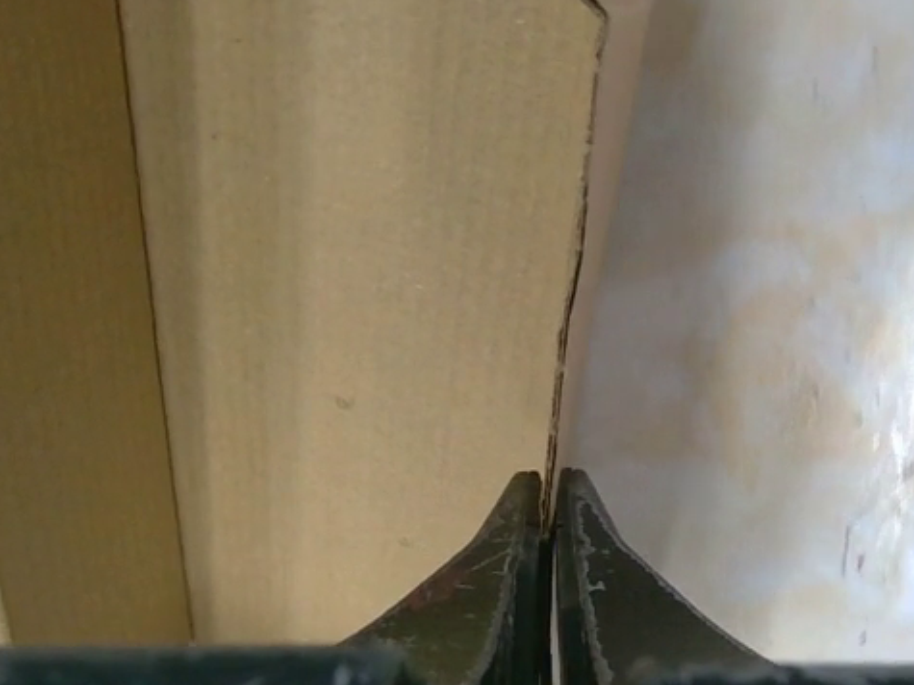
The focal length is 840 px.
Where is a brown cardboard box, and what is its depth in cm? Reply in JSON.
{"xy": [383, 99], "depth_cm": 16.7}
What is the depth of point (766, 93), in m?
0.162
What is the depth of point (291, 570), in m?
0.207
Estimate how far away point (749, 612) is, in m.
0.188
